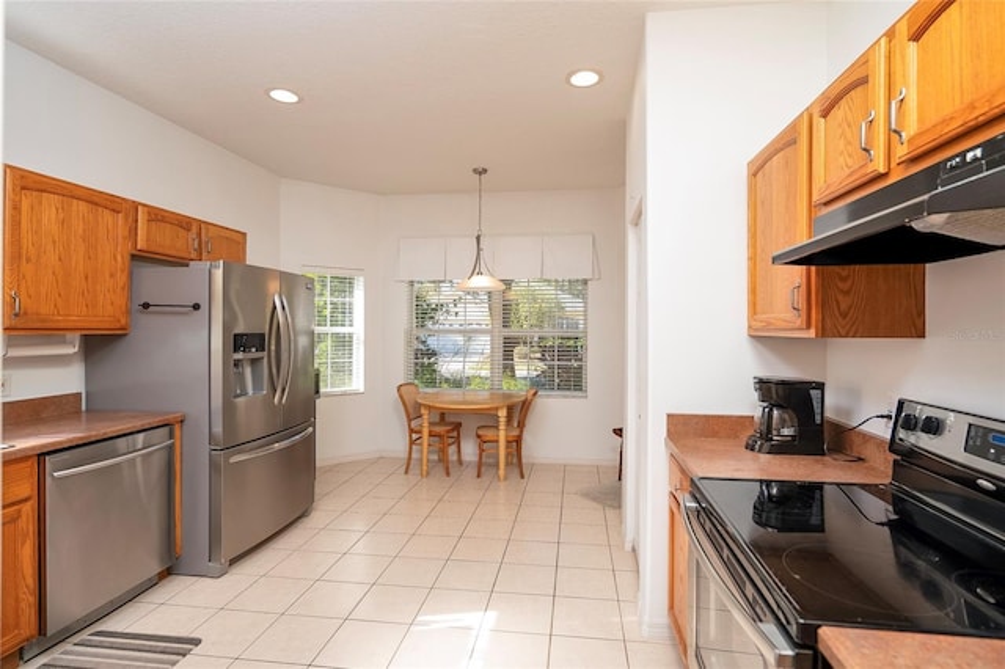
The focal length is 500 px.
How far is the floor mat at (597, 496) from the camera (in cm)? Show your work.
Edge pixels: (578, 492), (621, 496)
True size ~ 36.0 cm
Apparent size = sqrt((621 - 578)**2 + (496 - 492)**2) = 43 px
Distance from the camera = focal length * true size / apparent size = 500 * 36.0 / 43 = 418.6 cm
